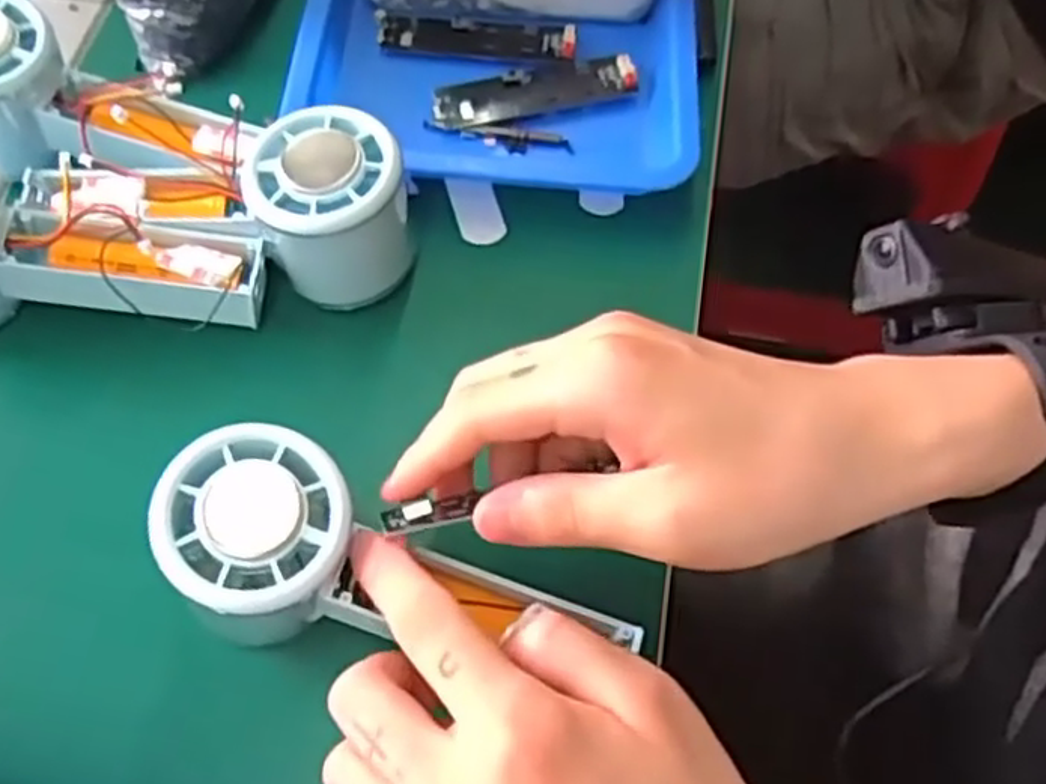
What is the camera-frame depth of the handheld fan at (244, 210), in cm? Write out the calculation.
Edge pixels: (14, 210), (412, 235)
True span parallel to the image plane ~ 15.4 cm
Span in the image = sqrt((412 - 14)**2 + (235 - 210)**2) = 399 px
Focal length ~ 960 px
Distance from the camera = focal length * true span / span in the image = 960 * 15.4 / 399 = 37.1 cm
